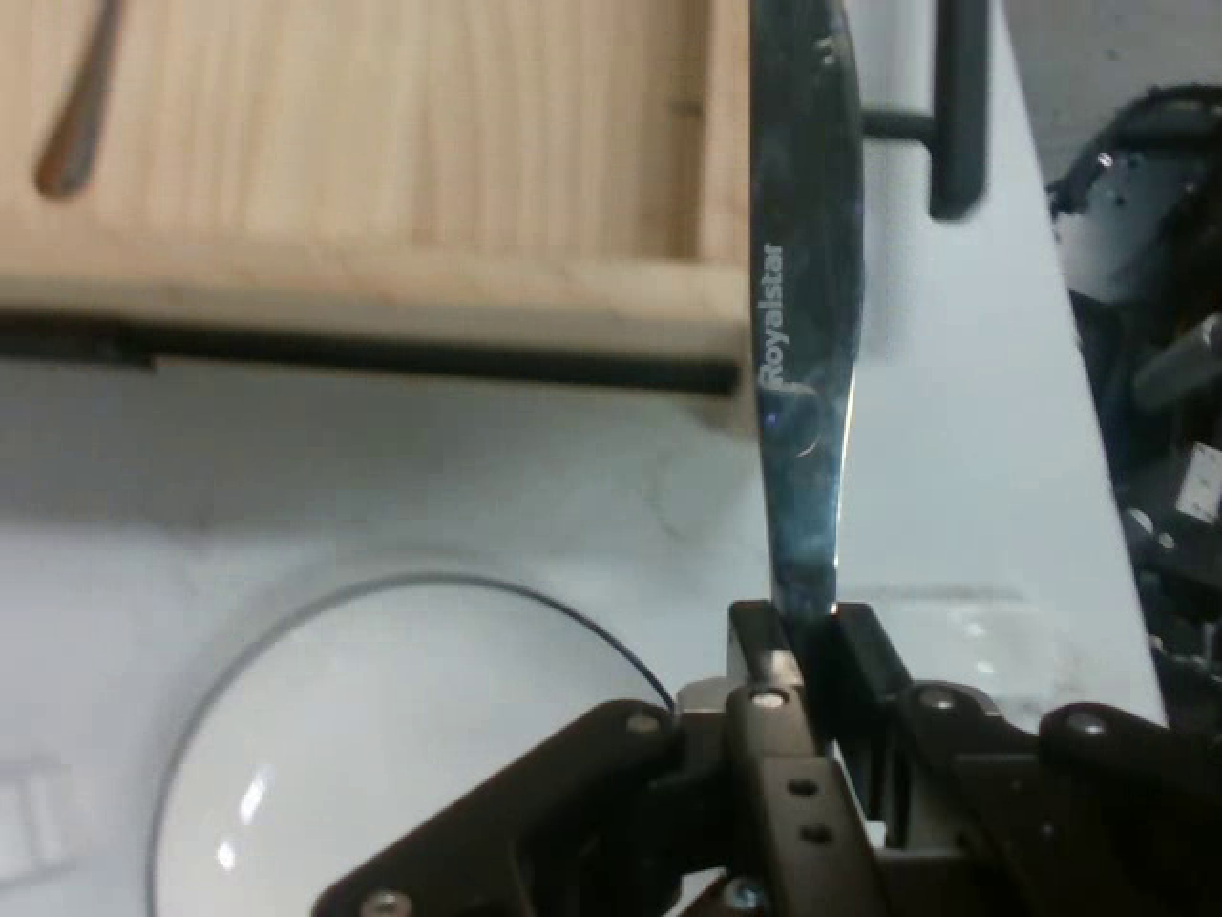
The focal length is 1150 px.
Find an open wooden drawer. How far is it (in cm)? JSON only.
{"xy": [384, 287], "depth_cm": 29.7}
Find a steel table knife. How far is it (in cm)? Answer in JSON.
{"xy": [802, 325], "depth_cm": 17.2}
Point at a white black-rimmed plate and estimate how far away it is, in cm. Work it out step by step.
Pixel: (384, 765)
Opposite edges: (155, 857), (560, 612)
Apparent size = √((560 - 155)² + (857 - 612)²) = 473 px
True size ≈ 14.4 cm
Distance = focal length × true size / apparent size = 1150 × 14.4 / 473 = 35.0 cm
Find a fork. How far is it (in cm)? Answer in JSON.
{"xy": [77, 115], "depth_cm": 43.2}
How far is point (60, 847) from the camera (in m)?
0.381
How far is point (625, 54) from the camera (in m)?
0.423
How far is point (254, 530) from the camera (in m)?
0.399
